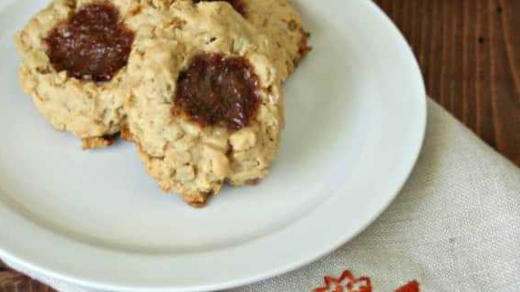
The distance of the cookie located at (203, 101) from the jam filling located at (90, 43) is about 5.2 cm.
The camera sees the cookie located at (203, 101) at a depth of 55.0 cm.
The real width of the cookie located at (203, 101) is roughly 6.4 cm.
The jam filling located at (90, 43) is roughly 2.9 cm across.
